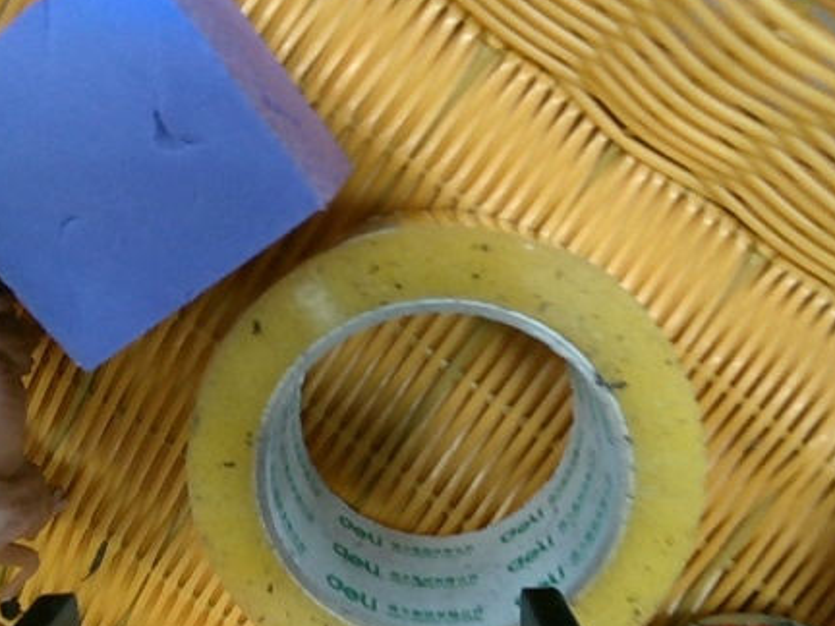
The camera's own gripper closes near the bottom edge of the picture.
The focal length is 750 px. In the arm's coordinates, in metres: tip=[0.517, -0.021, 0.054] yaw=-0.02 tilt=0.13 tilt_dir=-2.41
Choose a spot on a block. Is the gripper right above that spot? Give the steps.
Block: pixel (126, 143)
Where the gripper would land: (309, 576)
Offset right in the image ≈ -0.027 m
Offset up in the image ≈ 0.097 m
Image right, in the arm's axes = (cos(yaw), sin(yaw)) = (cos(-0.02), sin(-0.02)) = (1.000, -0.020)
Image up, in the arm's axes = (-sin(yaw), cos(yaw)) = (0.020, 1.000)
Move = offset right × image right + offset up × image up = -0.027 × (1.000, -0.020) + 0.097 × (0.020, 1.000) = (-0.025, 0.098) m
Target = tip + move = (0.517, -0.021) + (-0.025, 0.098) = (0.492, 0.077) m
Length of the move = √((-0.025)² + 0.098²) = 0.101 m
Lined up (within 0.02 m)? 0.101 ≥ 0.02, so no
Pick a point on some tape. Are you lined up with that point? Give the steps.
Tape: pixel (393, 611)
Where the gripper would land: (309, 576)
Offset right in the image ≈ 0.019 m
Offset up in the image ≈ -0.013 m
Image right, in the arm's axes = (cos(yaw), sin(yaw)) = (cos(-0.02), sin(-0.02)) = (1.000, -0.020)
Image up, in the arm's axes = (-sin(yaw), cos(yaw)) = (0.020, 1.000)
Move = offset right × image right + offset up × image up = 0.019 × (1.000, -0.020) + (-0.013) × (0.020, 1.000) = (0.019, -0.013) m
Target = tip + move = (0.517, -0.021) + (0.019, -0.013) = (0.536, -0.034) m
Length of the move = √(0.019² + (-0.013)²) = 0.023 m
Lined up (within 0.02 m)? 0.023 ≥ 0.02, so no
